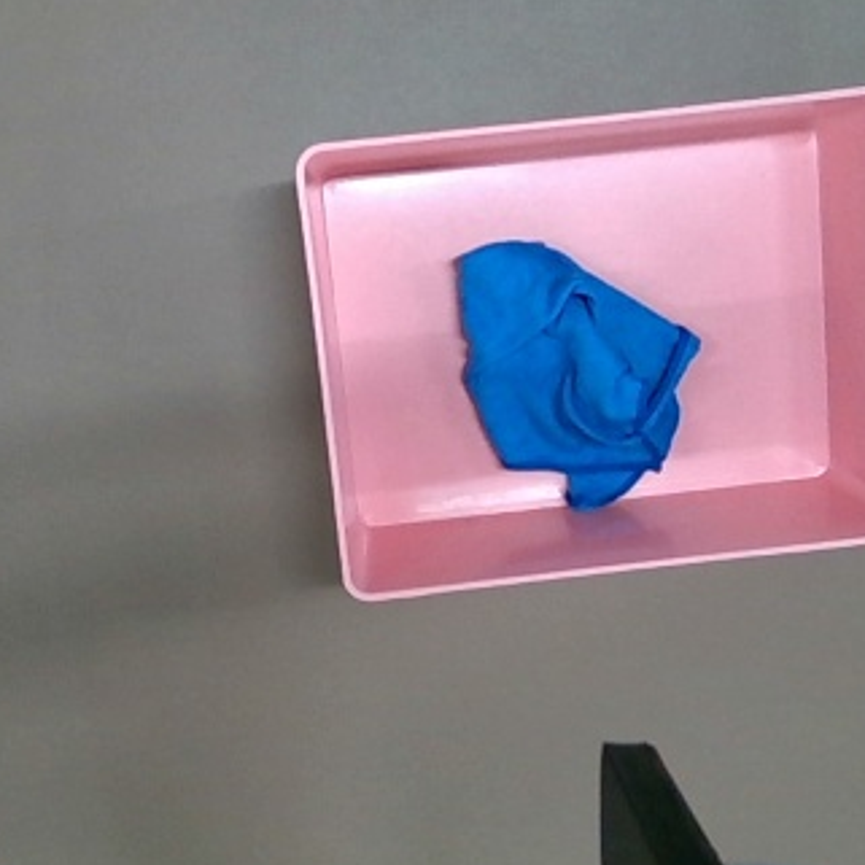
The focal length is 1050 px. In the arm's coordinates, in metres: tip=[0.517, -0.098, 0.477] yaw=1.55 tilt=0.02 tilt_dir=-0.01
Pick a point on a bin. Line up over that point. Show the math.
Bin: at (332, 383)
Where the gripper would land: (335, 385)
Error right in the picture ≈ -0.002 m
Error up in the picture ≈ 0.000 m
Picture right, in the arm's axes = (cos(yaw), sin(yaw)) = (cos(1.55), sin(1.55)) = (0.021, 1.000)
Picture up, in the arm's axes = (-sin(yaw), cos(yaw)) = (-1.000, 0.021)
Move = error right × picture right + error up × picture up = -0.002 × (0.021, 1.000) + 0.000 × (-1.000, 0.021) = (0.000, -0.002) m
New position = tip + move = (0.517, -0.098) + (0.000, -0.002) = (0.517, -0.100) m
Distance to move = √(0.000² + (-0.002)²) = 0.002 m
Lined up before moving (within 0.02 m)? 0.002 < 0.02, so yes
